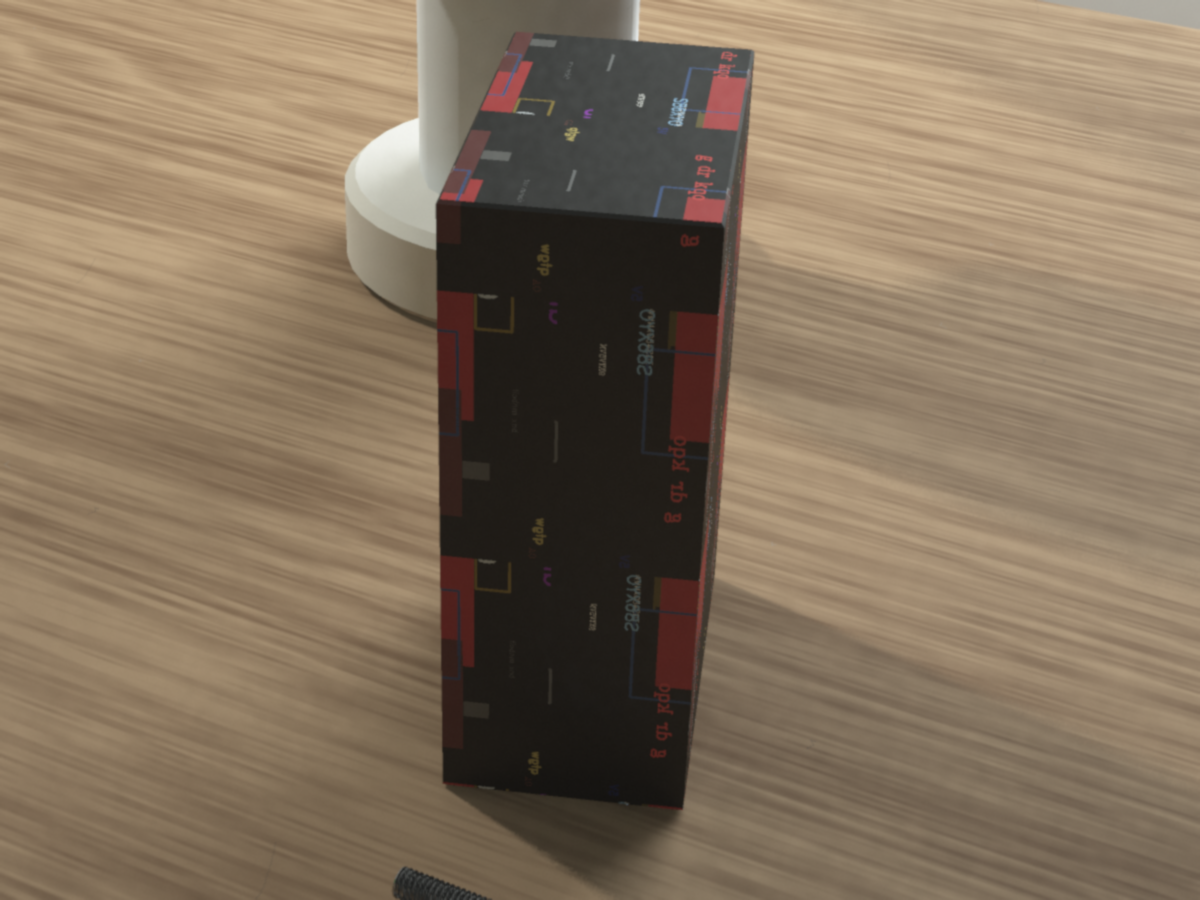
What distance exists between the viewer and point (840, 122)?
0.88 m

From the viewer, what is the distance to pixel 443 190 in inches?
16.93

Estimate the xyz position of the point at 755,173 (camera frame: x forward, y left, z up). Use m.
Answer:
(0.834, -0.064, 0.114)

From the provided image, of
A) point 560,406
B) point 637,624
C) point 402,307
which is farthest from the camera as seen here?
point 402,307

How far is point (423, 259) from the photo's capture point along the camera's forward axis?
0.70 metres

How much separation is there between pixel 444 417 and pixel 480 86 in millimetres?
265

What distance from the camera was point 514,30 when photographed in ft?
2.22

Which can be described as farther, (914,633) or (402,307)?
(402,307)

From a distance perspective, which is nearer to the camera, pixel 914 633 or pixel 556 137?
pixel 556 137

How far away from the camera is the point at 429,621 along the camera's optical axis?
570 millimetres

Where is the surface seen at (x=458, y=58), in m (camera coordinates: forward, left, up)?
(0.689, 0.048, 0.133)

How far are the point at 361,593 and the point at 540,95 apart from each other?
171 millimetres

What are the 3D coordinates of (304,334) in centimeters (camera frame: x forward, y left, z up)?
(70.7, 10.3, 4.0)

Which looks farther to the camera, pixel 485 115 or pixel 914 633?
pixel 914 633

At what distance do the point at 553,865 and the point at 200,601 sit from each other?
14.5cm

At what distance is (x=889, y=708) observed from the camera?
0.54 metres

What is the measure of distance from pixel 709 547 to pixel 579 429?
0.08 metres

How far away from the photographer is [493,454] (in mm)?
457

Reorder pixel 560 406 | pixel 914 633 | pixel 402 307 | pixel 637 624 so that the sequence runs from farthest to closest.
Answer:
pixel 402 307 → pixel 914 633 → pixel 637 624 → pixel 560 406

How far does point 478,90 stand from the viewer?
0.69m

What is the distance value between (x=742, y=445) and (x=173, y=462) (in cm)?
18.1

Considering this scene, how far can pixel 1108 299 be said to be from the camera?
0.75 metres

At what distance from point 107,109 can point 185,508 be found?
31.5 centimetres
